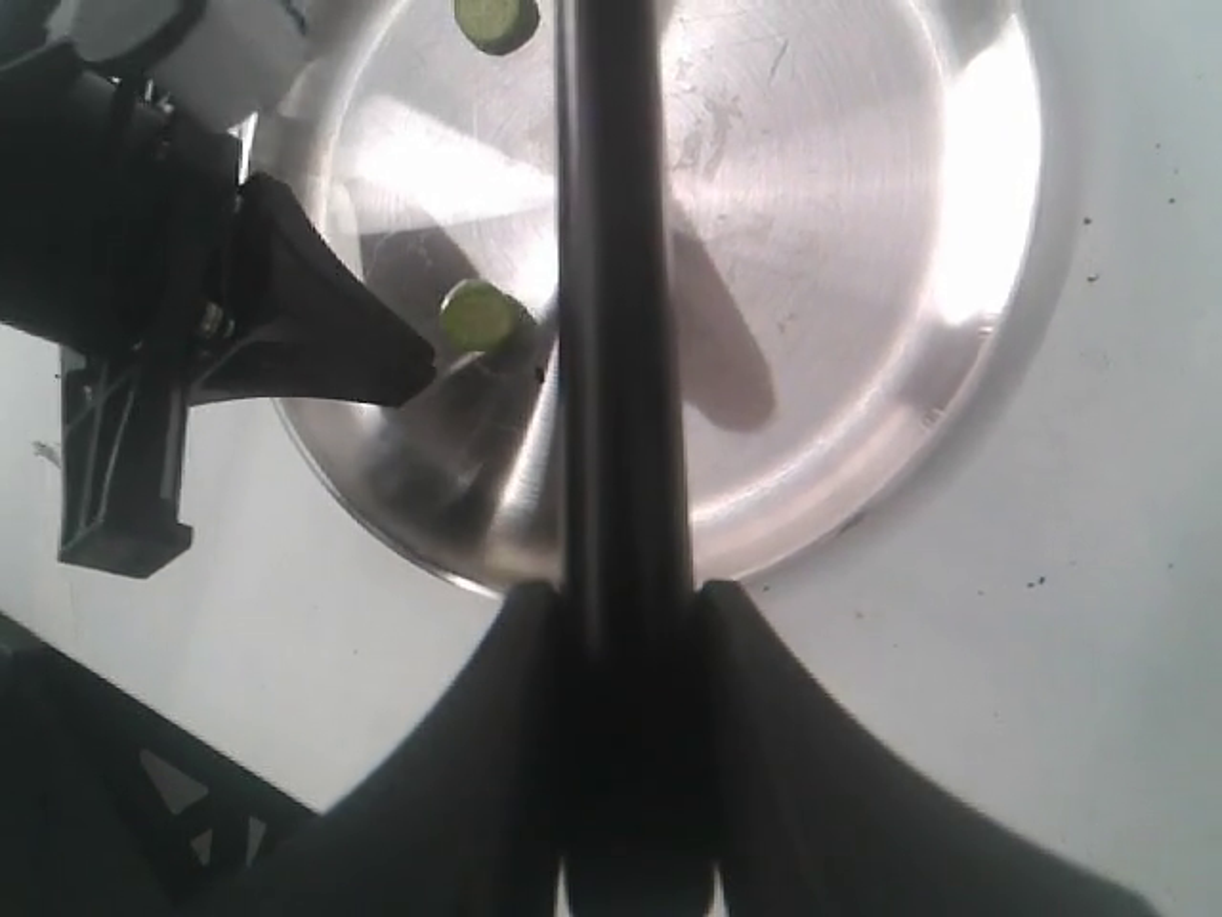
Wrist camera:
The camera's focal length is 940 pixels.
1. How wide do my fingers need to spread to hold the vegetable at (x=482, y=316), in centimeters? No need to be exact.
2
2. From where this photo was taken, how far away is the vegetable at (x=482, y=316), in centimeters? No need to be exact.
31
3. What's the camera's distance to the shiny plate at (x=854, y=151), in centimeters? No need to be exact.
28
